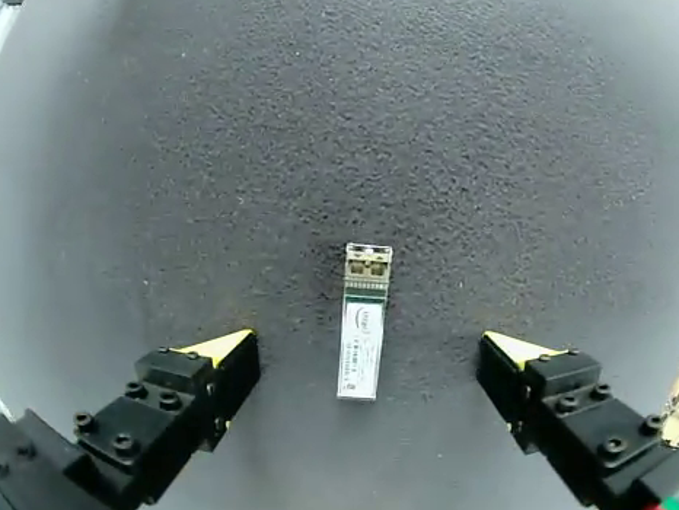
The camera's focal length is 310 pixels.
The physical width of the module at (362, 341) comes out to 13 millimetres.
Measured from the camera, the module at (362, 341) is 93 millimetres away.
